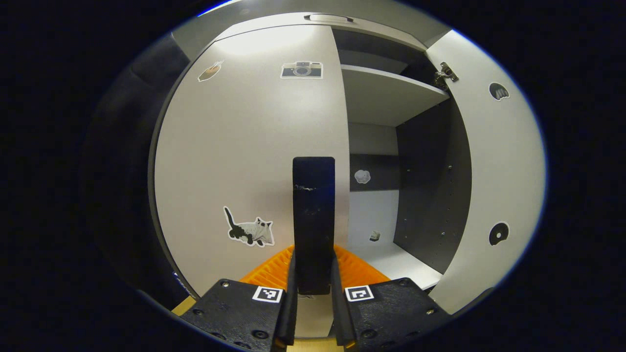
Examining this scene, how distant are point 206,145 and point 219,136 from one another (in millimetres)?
18

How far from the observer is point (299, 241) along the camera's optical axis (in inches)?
4.22

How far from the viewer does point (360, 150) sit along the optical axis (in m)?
0.422

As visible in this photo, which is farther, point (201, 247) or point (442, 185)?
point (442, 185)

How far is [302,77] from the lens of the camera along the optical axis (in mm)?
139

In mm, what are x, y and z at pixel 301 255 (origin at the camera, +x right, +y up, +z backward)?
(-9, -68, -108)

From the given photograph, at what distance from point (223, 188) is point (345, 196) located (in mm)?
117

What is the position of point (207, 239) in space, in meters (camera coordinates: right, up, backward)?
(-0.117, -0.078, -0.134)

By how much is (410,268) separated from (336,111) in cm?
40.8

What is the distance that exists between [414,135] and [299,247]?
15.83 inches

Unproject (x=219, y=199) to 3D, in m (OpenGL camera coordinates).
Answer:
(-0.092, -0.024, -0.134)

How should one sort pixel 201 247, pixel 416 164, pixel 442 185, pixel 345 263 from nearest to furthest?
pixel 345 263
pixel 201 247
pixel 442 185
pixel 416 164

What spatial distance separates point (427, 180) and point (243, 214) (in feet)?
1.224

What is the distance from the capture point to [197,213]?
0.133 metres

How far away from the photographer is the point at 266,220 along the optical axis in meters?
0.136

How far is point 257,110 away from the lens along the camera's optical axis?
0.136 meters

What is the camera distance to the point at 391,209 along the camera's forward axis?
1.424 ft

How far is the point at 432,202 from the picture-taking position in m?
0.276

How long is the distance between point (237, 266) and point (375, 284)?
0.480 ft

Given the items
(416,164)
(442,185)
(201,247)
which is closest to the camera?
(201,247)

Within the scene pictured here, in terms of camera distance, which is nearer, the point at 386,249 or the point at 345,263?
the point at 345,263

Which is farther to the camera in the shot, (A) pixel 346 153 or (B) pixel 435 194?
(B) pixel 435 194

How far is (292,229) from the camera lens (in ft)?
0.448
